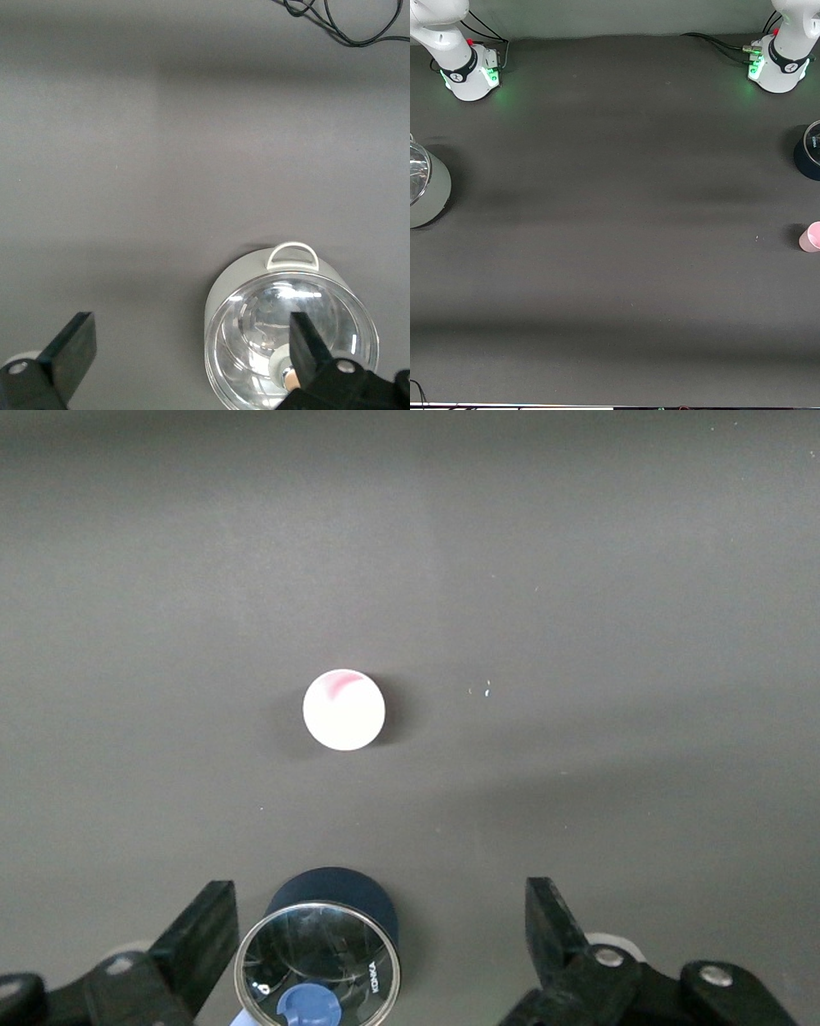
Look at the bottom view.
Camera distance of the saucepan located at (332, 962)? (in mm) 525 millimeters
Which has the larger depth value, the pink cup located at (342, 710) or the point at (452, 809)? The point at (452, 809)
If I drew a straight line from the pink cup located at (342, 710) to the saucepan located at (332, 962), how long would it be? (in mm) 272 millimeters
